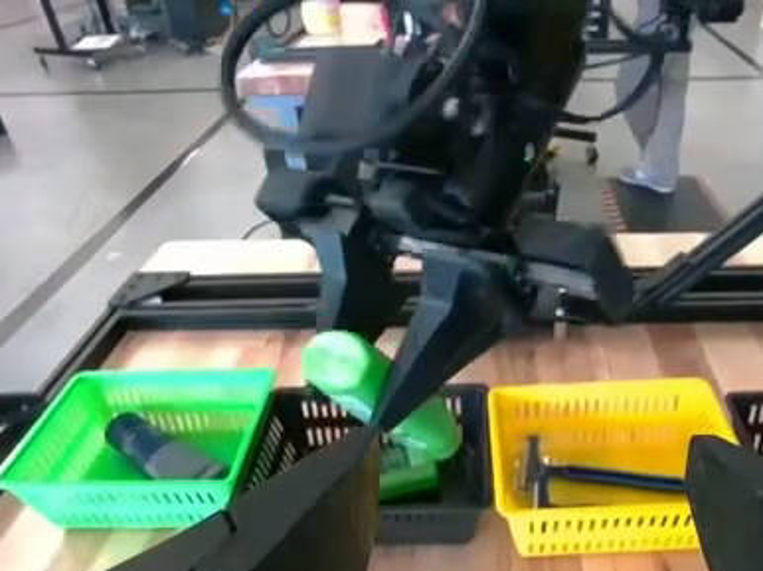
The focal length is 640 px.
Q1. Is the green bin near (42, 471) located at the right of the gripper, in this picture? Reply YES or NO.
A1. NO.

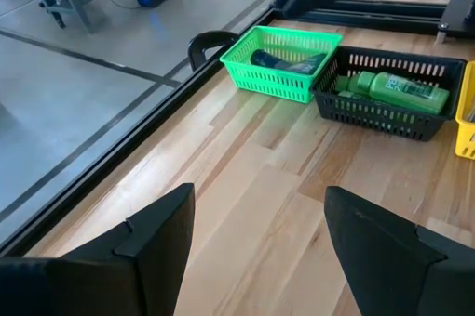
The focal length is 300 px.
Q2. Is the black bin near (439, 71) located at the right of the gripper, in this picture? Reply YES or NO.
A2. YES.

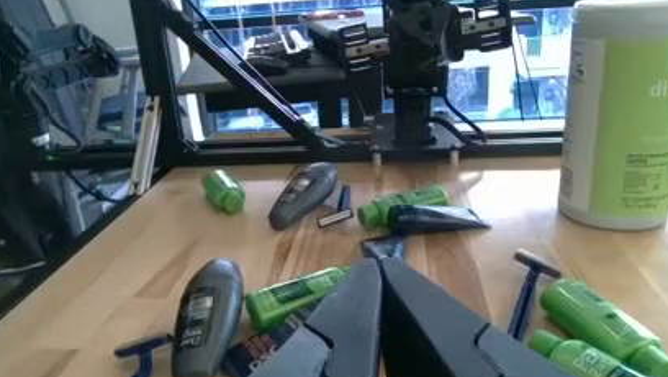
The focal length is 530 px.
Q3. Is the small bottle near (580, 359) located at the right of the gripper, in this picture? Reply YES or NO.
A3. YES.

